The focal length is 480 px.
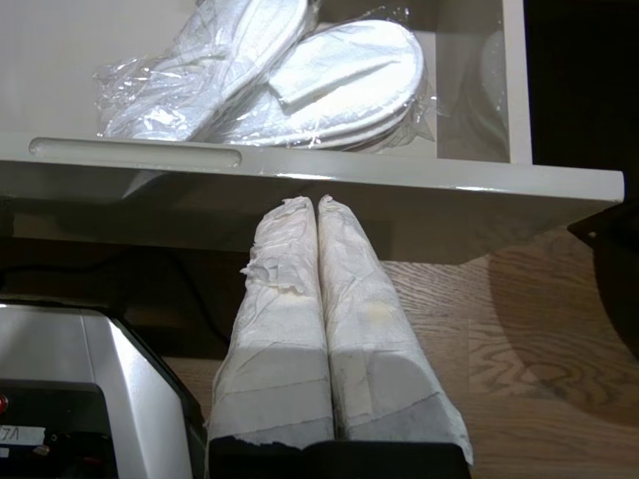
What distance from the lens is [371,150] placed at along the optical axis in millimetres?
491

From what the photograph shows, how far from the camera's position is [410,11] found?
53.6 centimetres

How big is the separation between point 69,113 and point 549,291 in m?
0.831

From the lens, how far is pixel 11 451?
1.712 ft

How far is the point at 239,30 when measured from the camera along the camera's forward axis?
1.417 ft

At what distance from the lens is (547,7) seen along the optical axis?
1.053 metres

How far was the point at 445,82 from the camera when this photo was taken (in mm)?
488

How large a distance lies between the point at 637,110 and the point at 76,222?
3.536 ft

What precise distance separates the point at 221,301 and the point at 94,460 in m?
0.343

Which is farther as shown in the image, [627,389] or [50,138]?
[627,389]

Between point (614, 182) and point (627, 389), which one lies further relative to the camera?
point (627, 389)

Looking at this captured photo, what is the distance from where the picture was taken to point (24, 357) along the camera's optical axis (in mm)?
538

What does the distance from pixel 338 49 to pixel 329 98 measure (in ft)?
0.173

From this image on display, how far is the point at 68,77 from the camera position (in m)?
0.484

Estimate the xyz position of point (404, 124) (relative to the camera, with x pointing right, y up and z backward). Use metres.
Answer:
(0.085, 0.116, -0.488)

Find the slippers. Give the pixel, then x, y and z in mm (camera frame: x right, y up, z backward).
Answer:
[315, 79], at (-5, 153, -453)

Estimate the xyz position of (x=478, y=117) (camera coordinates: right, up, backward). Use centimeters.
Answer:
(13.1, 10.2, -40.8)

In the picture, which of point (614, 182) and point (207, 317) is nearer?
point (614, 182)
